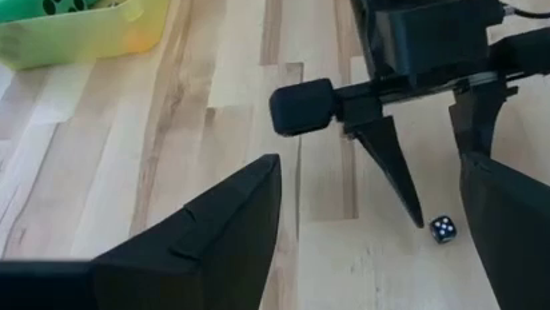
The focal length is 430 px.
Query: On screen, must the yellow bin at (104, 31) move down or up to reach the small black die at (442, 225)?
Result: down
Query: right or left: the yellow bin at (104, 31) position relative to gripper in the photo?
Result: left
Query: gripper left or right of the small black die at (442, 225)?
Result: left
